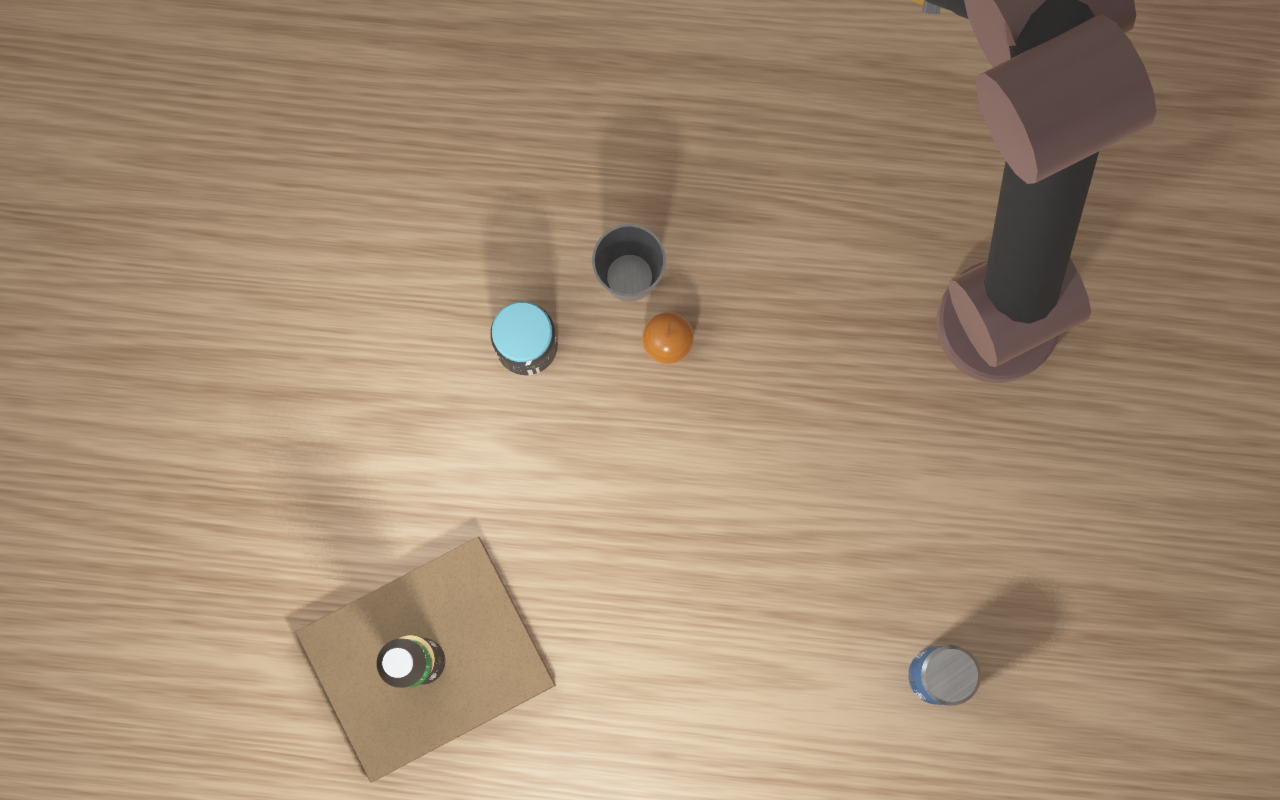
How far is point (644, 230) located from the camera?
2.37 m

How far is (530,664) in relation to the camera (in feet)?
7.79

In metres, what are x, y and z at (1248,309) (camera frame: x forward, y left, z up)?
(2.462, -0.722, 0.107)

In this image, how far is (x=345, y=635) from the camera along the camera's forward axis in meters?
2.38

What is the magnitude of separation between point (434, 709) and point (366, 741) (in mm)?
85

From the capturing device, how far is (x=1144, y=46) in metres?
2.50

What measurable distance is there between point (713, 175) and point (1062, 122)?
0.76 meters

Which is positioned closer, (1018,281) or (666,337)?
(1018,281)

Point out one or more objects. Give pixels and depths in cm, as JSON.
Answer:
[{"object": "cup", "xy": [628, 261], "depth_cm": 246.7}, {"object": "can", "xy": [944, 675], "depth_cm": 228.4}]

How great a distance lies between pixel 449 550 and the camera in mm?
2426

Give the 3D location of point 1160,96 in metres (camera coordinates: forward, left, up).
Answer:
(2.497, -0.626, 0.365)

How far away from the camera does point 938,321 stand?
7.998 ft

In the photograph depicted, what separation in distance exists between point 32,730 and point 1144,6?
61.92 inches

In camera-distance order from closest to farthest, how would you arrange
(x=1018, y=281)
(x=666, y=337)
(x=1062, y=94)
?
(x=1062, y=94) < (x=1018, y=281) < (x=666, y=337)

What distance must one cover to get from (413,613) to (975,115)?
2.929 ft

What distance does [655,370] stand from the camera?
2.45 metres

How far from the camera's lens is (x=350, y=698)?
2.37 meters

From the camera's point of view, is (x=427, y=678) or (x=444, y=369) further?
(x=444, y=369)
